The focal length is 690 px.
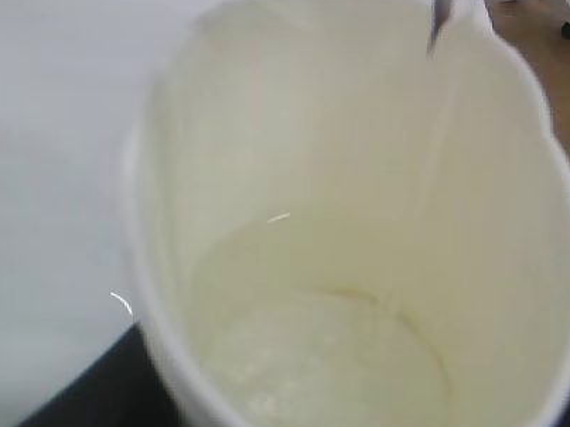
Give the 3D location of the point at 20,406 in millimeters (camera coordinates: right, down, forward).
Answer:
(-76, 55, 209)

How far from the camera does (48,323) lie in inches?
9.01

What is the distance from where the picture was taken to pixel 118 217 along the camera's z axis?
0.265m

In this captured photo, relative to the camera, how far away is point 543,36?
1847 mm

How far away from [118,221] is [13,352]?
0.062m

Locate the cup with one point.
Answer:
[354,214]

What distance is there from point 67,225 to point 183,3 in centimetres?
17.2

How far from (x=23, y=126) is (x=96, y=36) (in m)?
0.077

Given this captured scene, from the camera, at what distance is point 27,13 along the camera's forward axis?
0.353 m

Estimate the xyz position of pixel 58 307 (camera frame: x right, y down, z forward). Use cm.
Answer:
(-7.4, 3.0, 23.4)

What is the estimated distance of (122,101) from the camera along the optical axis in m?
0.313

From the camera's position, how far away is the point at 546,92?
1658mm

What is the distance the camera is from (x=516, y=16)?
1901 millimetres

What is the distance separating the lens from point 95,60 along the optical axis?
0.333 metres
